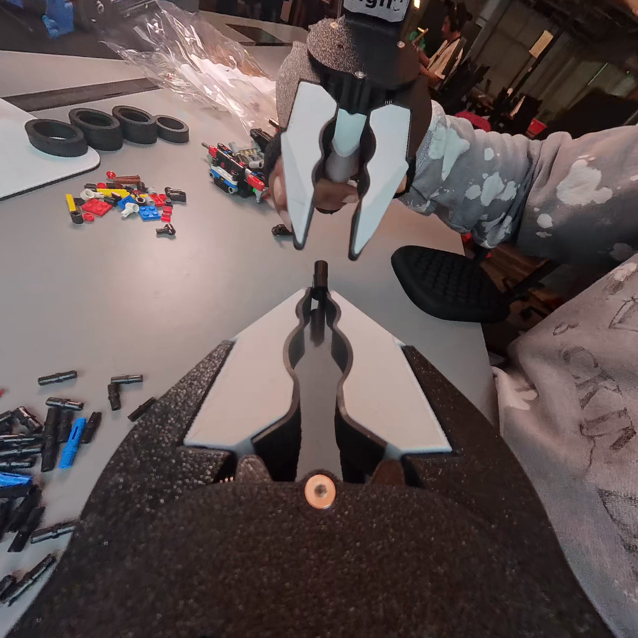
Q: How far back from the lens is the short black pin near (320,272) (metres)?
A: Approximately 0.138 m.
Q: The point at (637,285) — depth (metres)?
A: Approximately 0.216 m.
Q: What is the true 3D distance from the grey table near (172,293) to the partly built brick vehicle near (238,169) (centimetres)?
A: Approximately 18.1 cm.
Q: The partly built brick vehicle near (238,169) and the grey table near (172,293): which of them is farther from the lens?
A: The partly built brick vehicle.
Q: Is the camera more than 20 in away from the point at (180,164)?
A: No.
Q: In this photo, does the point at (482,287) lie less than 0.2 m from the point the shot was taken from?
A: No.
